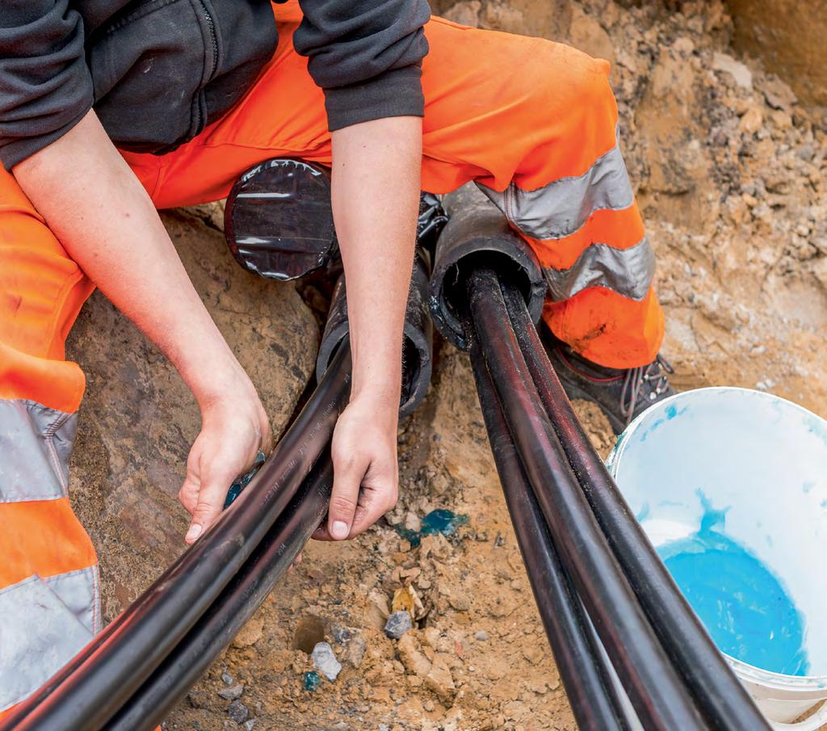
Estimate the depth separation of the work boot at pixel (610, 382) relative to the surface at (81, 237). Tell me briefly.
Roughly 0.52 m.
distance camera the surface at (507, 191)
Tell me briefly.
1.52 m or so.
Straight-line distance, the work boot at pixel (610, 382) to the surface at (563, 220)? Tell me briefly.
0.36 m or so.
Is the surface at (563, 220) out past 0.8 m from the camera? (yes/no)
yes
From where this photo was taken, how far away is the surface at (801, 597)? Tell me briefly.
I'd estimate 1.64 m.
